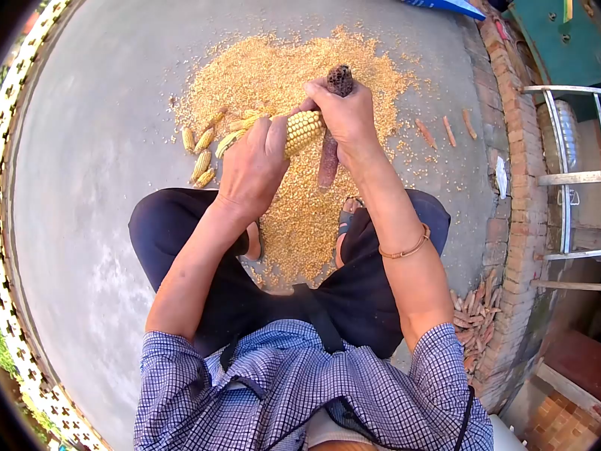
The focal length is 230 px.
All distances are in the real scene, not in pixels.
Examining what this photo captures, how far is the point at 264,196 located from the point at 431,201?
250 mm

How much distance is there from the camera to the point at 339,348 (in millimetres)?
343

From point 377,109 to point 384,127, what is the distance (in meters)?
0.077

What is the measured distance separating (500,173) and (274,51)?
1122mm

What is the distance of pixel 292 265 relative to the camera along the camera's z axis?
80.0 centimetres

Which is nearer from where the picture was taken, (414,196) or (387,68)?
(414,196)

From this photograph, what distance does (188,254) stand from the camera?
0.887 feet

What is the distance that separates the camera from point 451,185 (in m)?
0.765

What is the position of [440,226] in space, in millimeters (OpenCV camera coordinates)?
(209, 2, 303)

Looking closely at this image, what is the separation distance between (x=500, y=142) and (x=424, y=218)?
0.953 m

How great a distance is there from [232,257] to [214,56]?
2.727 ft

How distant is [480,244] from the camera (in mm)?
792

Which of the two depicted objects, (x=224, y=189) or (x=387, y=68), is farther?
(x=387, y=68)

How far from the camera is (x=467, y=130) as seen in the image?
2.393 feet

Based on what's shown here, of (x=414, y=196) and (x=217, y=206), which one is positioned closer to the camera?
(x=217, y=206)

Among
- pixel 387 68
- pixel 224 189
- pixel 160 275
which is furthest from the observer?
pixel 387 68

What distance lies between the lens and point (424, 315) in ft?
0.830

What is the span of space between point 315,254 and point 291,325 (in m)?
0.439

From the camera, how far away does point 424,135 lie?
2.434 feet

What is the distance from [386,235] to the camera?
0.270 m

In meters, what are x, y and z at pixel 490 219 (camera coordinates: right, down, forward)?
(0.844, -0.023, 0.778)

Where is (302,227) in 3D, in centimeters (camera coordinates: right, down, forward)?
(0.5, 0.8, 77.4)

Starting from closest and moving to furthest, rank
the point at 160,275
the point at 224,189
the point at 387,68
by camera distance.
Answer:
the point at 224,189, the point at 160,275, the point at 387,68
